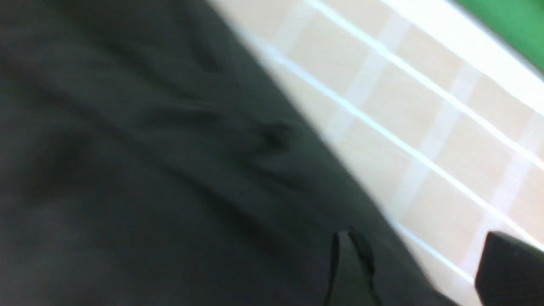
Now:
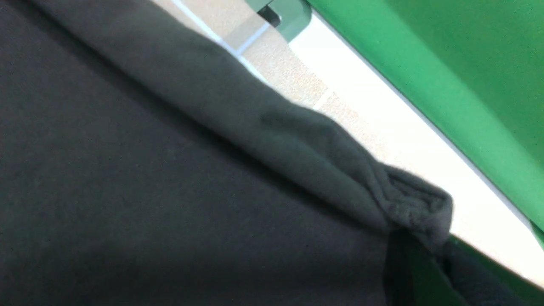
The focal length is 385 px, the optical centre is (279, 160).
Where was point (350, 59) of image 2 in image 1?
out of view
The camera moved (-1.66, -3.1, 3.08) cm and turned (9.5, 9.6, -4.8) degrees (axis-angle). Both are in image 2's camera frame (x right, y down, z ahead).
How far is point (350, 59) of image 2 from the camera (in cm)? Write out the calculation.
Match in image 1: out of view, so can't triangulate
Depth: about 20.4 cm
